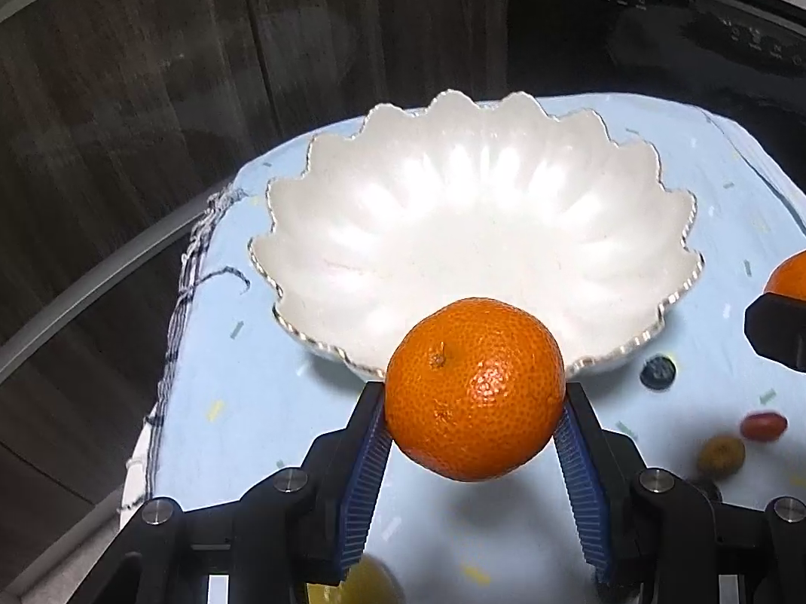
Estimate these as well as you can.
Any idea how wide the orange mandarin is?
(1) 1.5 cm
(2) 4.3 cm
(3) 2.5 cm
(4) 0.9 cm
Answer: 2
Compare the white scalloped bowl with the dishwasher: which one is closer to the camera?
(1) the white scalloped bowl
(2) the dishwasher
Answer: 1
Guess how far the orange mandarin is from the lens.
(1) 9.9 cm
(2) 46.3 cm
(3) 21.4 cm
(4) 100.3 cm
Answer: 1
